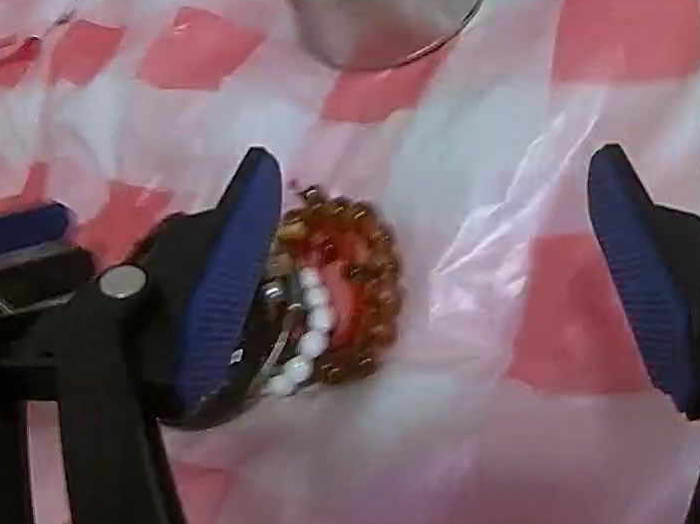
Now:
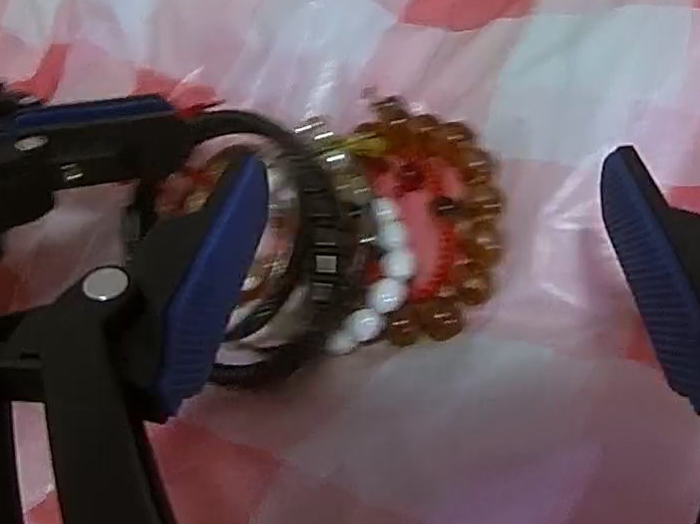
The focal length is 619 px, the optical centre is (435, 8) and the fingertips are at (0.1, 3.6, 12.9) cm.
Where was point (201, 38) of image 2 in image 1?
[157, 151]
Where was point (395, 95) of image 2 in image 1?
[315, 184]
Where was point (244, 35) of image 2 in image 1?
[191, 145]
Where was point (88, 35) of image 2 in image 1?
[64, 153]
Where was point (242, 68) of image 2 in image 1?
[192, 174]
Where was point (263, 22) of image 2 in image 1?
[206, 133]
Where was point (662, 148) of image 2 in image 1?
[527, 207]
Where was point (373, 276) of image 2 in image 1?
[302, 330]
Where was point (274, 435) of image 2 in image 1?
[228, 456]
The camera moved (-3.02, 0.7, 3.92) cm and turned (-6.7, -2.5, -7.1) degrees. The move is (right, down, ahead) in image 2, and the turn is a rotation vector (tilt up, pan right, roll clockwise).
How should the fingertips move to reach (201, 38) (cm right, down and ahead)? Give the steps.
In image 1: (157, 151)
Lens distortion: too large to triangulate
Depth by eye ~ 24.0 cm
Right of the camera ~ -9.6 cm
Down from the camera ~ 1.2 cm
Offset = (right, down, depth) - fingertips = (-9.6, 1.2, 24.0) - (0.1, 3.6, 12.9) = (-9.7, -2.4, 11.1) cm
Between the fingers? no
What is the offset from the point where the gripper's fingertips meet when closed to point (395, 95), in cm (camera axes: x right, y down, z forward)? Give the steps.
In image 1: (315, 184)
Lens distortion: too large to triangulate
Depth by eye ~ 20.6 cm
Right of the camera = (x - centre x) * depth / focal length = (395 - 435) * 20.6 / 619 = -1.3 cm
Down from the camera = (y - centre y) * depth / focal length = (95 - 8) * 20.6 / 619 = 2.9 cm
Offset = (right, down, depth) - fingertips = (-1.3, 2.9, 20.6) - (0.1, 3.6, 12.9) = (-1.4, -0.7, 7.7) cm
Between the fingers? no
